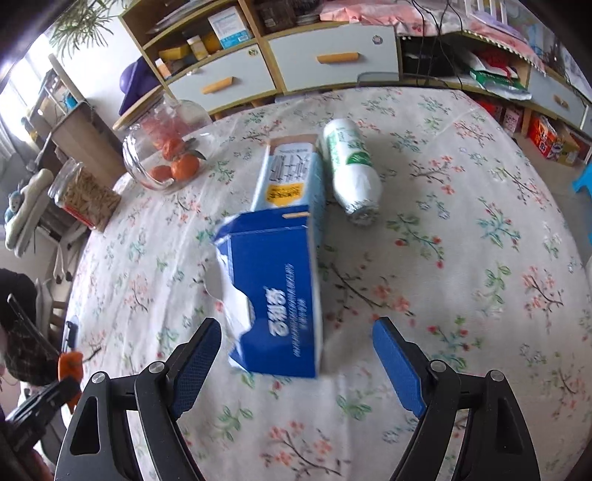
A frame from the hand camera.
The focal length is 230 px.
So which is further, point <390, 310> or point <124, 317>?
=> point <124, 317>
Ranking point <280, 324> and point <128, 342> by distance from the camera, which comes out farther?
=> point <128, 342>
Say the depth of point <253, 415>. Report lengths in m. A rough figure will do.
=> 0.13 meters
